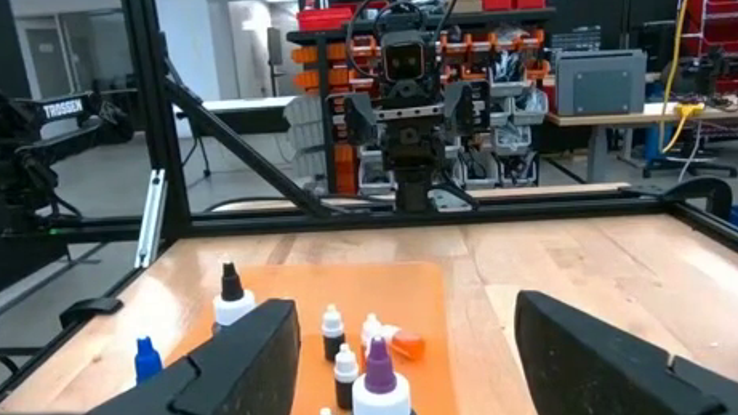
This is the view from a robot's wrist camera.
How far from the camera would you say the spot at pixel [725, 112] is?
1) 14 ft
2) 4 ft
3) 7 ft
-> 3
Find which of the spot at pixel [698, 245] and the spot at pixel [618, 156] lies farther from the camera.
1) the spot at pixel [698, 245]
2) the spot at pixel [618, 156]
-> 2
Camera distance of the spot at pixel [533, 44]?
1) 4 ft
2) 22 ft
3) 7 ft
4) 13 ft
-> 3
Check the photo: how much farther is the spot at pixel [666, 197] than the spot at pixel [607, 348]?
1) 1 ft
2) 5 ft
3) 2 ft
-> 3
